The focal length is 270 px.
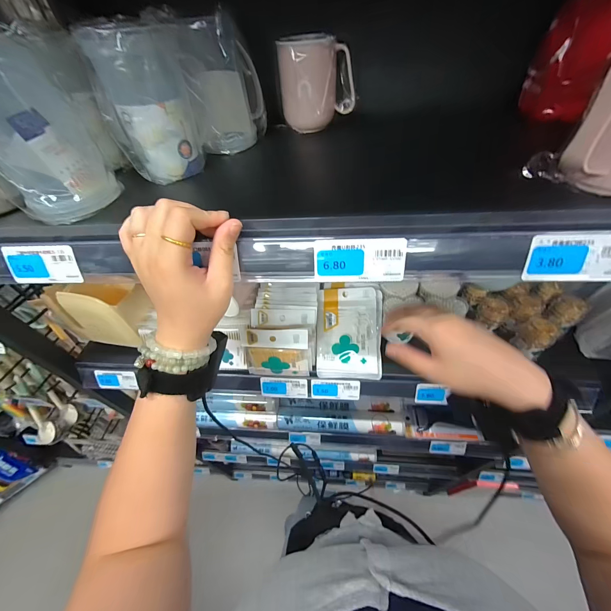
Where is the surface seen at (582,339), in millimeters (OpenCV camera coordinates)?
(449, 55, 434)

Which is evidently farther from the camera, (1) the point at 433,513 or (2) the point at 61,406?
(1) the point at 433,513

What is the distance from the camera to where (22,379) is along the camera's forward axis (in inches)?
29.49

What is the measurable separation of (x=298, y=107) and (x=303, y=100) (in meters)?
0.01

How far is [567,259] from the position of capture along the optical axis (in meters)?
0.22

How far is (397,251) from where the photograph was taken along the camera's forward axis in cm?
23.5

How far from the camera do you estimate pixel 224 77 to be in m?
0.34

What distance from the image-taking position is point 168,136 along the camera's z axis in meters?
0.30

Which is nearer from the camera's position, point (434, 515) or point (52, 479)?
point (434, 515)

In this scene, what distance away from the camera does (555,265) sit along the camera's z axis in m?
0.22

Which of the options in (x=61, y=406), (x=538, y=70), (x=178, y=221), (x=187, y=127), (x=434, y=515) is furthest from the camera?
(x=434, y=515)

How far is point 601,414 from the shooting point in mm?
412

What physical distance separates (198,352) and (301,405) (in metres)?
0.47

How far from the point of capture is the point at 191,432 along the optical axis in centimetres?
28.5

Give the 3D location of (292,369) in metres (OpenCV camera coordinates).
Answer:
(-0.022, 0.103, 0.430)

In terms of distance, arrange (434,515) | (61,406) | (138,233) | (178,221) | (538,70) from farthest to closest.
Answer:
(434,515) → (61,406) → (538,70) → (138,233) → (178,221)

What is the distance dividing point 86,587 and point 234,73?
0.56 m

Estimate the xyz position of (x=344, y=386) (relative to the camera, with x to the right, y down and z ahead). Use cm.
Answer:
(6.5, 13.3, 44.1)

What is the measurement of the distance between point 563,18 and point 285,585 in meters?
0.67

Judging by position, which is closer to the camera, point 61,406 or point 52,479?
point 61,406

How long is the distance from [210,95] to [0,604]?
6.608 feet

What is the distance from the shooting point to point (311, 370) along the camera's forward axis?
44.1cm

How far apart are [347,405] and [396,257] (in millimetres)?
519
